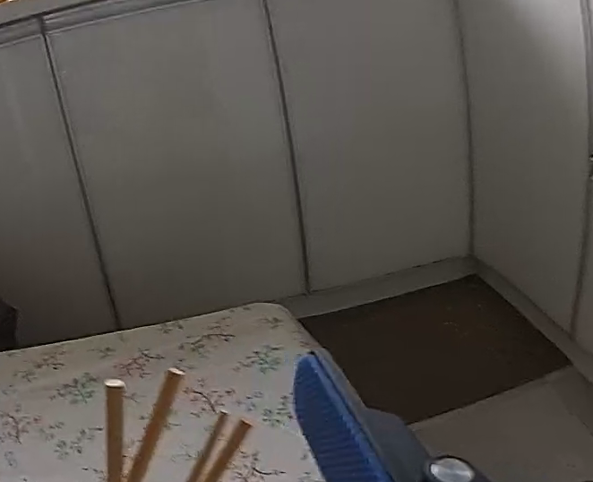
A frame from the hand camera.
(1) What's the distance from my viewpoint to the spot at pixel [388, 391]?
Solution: 0.985 m
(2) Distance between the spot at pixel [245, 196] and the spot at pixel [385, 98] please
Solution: 0.339 m
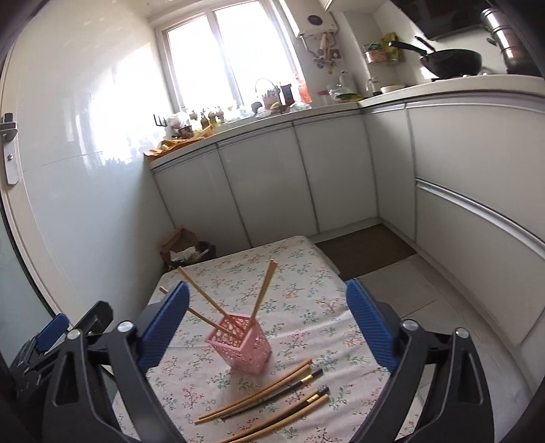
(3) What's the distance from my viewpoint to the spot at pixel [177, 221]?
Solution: 1.130 m
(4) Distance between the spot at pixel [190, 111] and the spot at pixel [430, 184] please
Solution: 1.668 m
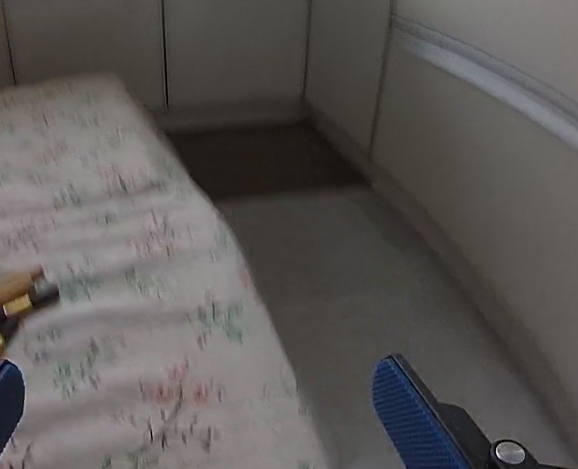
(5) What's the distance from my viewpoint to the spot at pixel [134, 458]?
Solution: 0.183 m
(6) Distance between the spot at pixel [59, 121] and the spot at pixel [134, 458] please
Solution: 0.459 m
